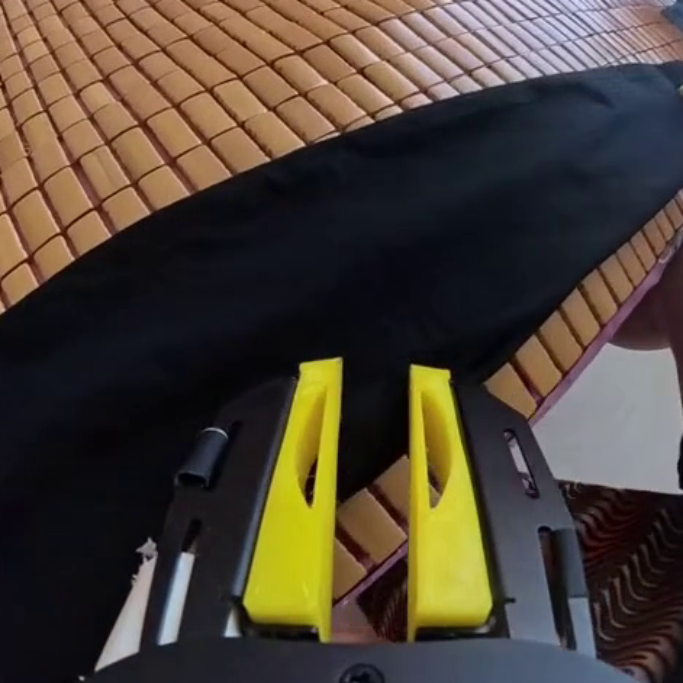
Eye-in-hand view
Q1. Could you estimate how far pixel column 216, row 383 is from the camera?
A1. 179 mm

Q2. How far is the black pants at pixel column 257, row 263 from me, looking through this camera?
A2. 191 mm

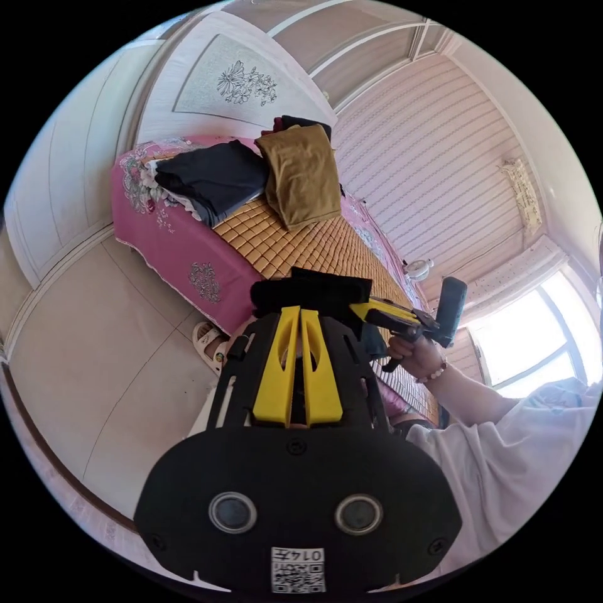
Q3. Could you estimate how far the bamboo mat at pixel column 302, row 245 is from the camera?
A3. 547 mm

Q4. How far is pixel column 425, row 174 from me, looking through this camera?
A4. 1410 mm

